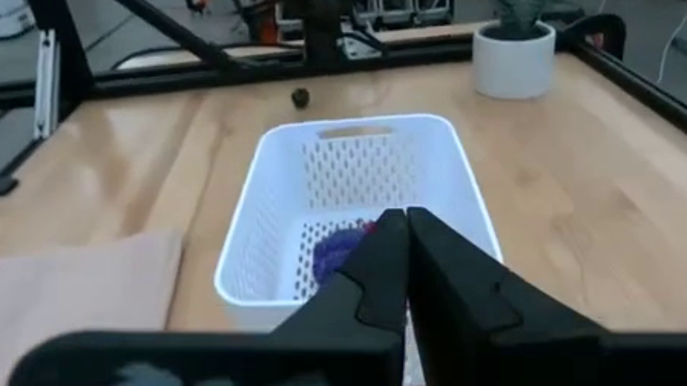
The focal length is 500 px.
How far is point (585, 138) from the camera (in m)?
0.53
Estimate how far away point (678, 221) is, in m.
0.41
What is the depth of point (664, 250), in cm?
37.7
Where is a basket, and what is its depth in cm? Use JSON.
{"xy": [341, 170], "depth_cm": 43.0}
